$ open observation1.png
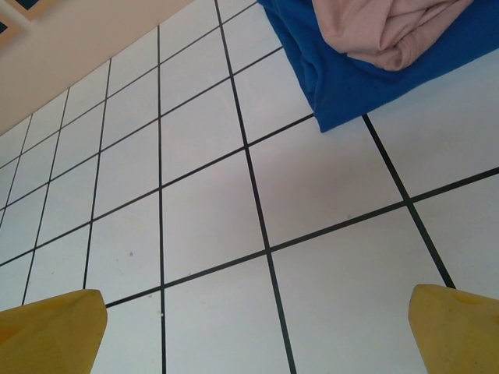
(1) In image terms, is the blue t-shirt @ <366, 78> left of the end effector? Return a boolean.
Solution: false
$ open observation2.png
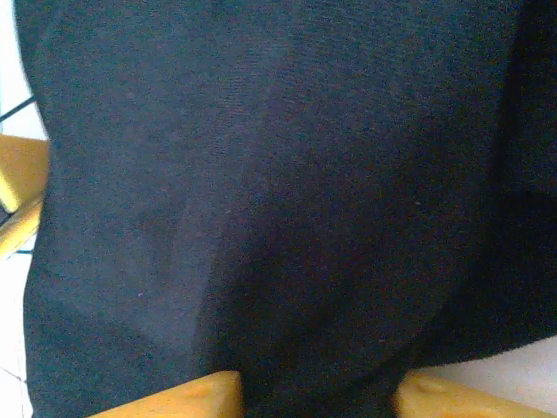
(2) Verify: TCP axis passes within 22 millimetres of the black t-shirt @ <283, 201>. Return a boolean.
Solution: false
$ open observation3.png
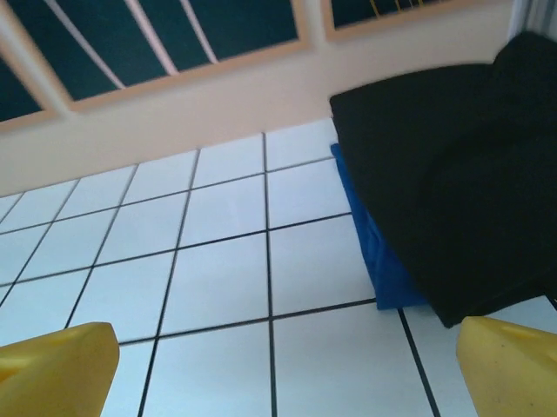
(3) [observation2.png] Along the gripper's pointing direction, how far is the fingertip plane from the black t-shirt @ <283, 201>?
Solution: 19 millimetres
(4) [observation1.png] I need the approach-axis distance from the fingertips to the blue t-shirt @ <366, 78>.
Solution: 168 millimetres
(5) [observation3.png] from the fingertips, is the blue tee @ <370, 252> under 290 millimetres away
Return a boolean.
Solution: true
